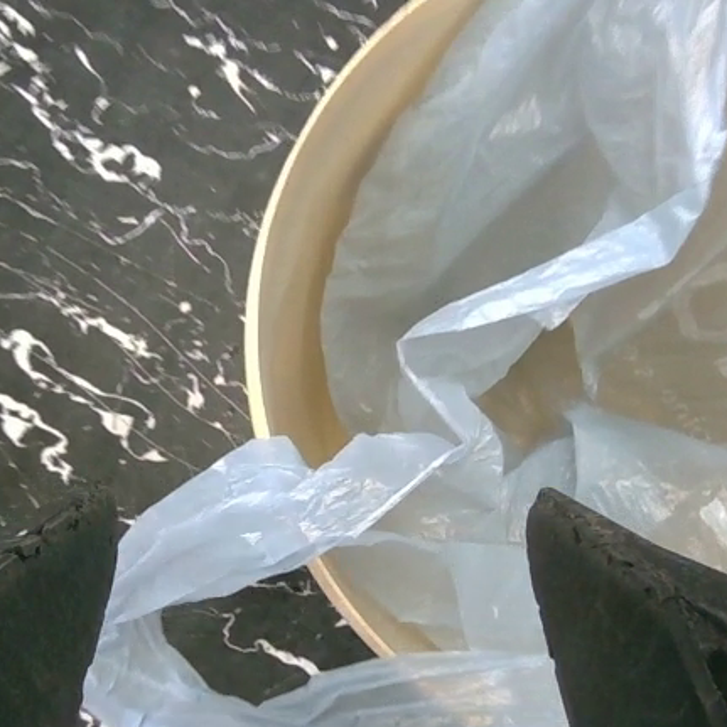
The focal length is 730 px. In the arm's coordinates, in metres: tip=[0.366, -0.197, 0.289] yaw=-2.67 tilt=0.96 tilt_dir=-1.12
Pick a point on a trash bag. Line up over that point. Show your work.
Trash bag: pixel (689, 296)
Spot straight below the gripper: (318, 496)
Error right in the image ~ 0.151 m
Error up in the image ~ 0.077 m
Image right, in the arm's axes = (cos(yaw), sin(yaw)) = (cos(-2.67), sin(-2.67)) = (-0.891, -0.454)
Image up, in the arm's axes = (-sin(yaw), cos(yaw)) = (0.454, -0.891)
Move = error right * image right + error up * image up = 0.151 * (-0.891, -0.454) + 0.077 * (0.454, -0.891) = (-0.100, -0.137) m
Goal = tip + move = (0.366, -0.197) + (-0.100, -0.137) = (0.266, -0.334) m
Distance to move = sqrt((-0.100)**2 + (-0.137)**2) = 0.170 m
Lined up already (within 0.02 m)? 0.170 >= 0.02, so no
